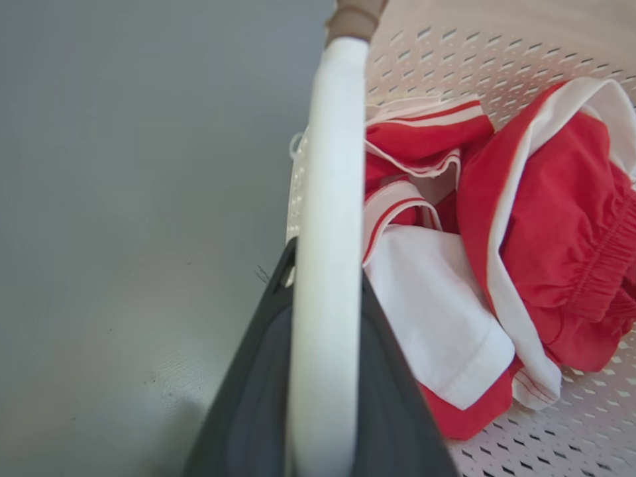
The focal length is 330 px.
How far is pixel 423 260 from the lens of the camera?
171 millimetres

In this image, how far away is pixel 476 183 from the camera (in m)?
0.176

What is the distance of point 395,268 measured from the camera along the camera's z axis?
0.173 m

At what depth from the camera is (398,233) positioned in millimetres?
176

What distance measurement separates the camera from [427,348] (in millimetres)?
172
